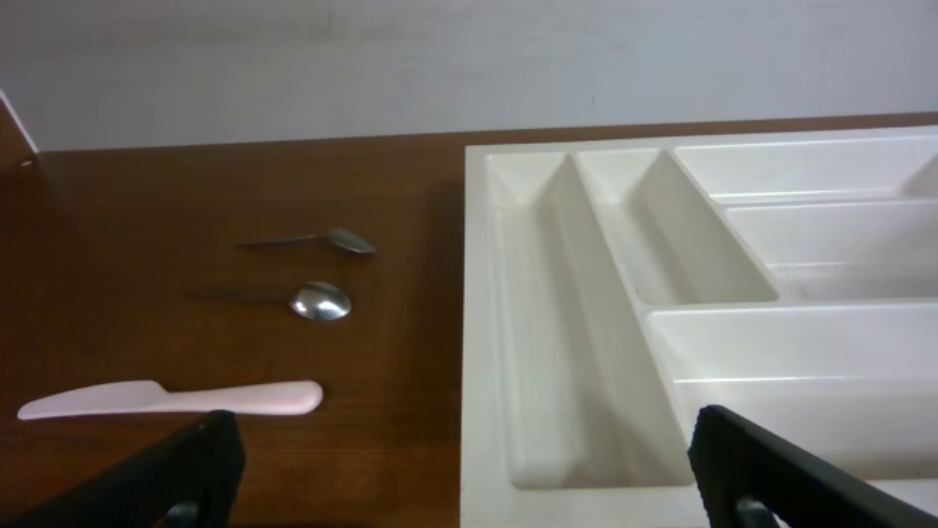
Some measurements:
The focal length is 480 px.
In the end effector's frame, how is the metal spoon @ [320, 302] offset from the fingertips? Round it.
10 cm left / 9 cm down / 21 cm forward

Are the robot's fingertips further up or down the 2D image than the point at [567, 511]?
Up

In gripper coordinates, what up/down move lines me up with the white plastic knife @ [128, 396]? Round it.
12 cm down

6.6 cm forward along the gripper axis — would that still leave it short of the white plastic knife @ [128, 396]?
Yes

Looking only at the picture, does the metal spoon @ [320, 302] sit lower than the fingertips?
No

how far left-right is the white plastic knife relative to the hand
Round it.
20 cm left

